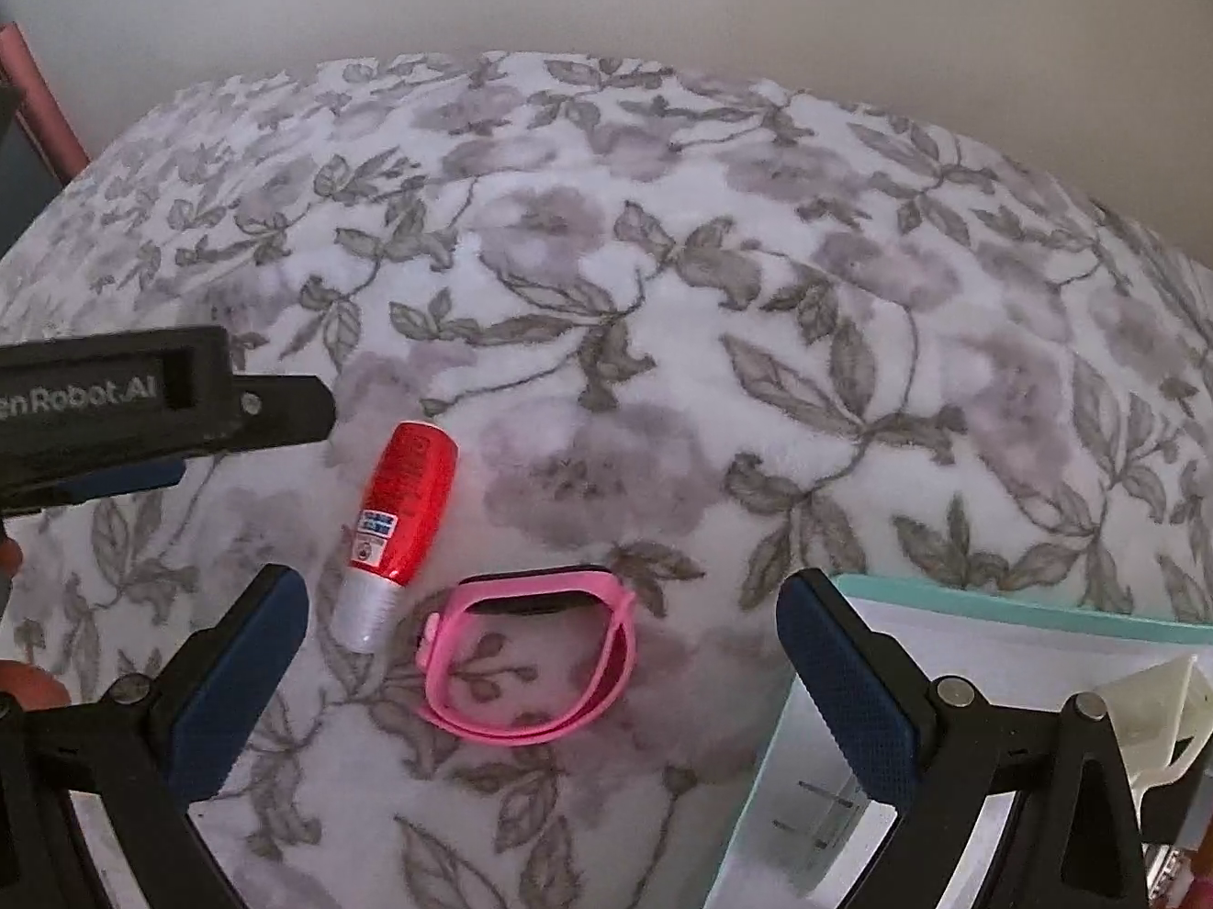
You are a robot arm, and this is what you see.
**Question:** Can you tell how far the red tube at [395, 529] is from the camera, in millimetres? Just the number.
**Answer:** 162

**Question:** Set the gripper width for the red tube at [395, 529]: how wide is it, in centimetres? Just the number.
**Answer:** 2.5

